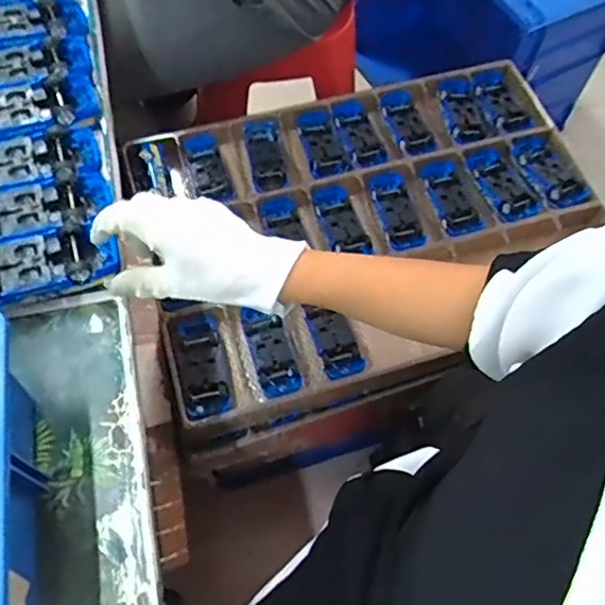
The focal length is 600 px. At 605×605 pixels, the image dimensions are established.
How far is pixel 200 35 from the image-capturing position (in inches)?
34.94

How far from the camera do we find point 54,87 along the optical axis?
23.00 inches

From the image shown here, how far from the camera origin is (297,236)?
0.844m

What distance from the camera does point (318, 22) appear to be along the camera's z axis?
3.312 ft

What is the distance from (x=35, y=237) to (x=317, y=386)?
1.241 ft

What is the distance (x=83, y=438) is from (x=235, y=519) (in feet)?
2.347

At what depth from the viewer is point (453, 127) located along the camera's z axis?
97.5 centimetres

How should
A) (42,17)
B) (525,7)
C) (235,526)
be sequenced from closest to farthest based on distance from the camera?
(42,17)
(235,526)
(525,7)

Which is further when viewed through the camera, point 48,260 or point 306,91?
point 306,91

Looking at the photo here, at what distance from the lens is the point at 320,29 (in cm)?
102.2

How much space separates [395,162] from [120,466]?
0.620 metres

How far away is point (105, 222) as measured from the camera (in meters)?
0.463

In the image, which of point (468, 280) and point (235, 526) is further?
point (235, 526)

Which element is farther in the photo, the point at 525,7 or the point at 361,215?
the point at 525,7

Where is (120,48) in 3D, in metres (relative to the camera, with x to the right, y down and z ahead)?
(-0.269, -0.376, 0.880)

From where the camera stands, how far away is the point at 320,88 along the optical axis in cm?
119.8

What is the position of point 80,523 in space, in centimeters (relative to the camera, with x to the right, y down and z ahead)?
(-16.6, 16.5, 44.4)

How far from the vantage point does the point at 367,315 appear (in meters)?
0.509

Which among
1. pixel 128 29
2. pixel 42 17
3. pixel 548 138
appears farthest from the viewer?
pixel 548 138

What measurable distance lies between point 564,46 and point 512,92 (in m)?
0.422

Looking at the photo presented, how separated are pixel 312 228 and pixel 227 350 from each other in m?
0.219

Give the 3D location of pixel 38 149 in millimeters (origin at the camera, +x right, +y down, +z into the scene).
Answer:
(-243, -141, 548)

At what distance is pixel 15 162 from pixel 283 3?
0.554 metres
